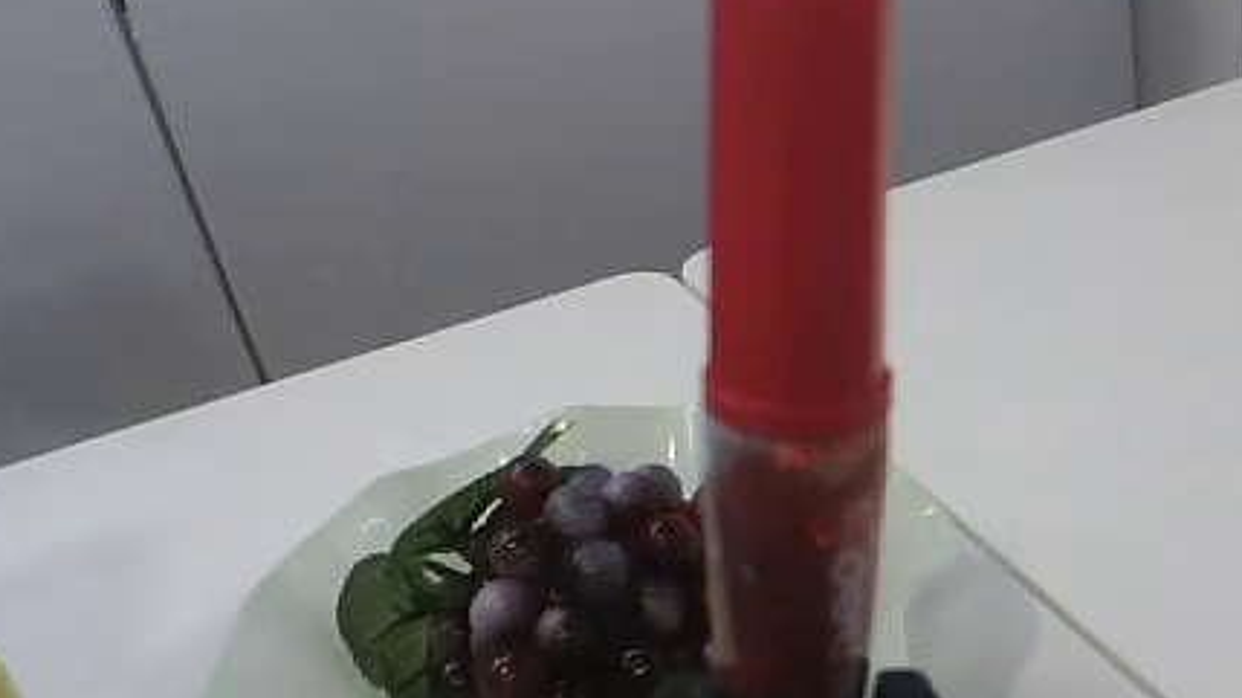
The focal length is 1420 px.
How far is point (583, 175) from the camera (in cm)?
113.1
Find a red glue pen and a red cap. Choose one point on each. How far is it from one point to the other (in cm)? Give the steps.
Red glue pen: pixel (797, 398), depth ≈ 9.5 cm
Red cap: pixel (803, 1), depth ≈ 8.6 cm
Gap in the image plane ≈ 2.4 cm
Depth gap = 9.5 − 8.6 = 0.9 cm
Total distance = √(gap in the image plane² + depth gap²) = √(2.4² + 0.9²) = 2.6 cm
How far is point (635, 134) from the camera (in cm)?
113.9
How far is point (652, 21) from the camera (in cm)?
111.4
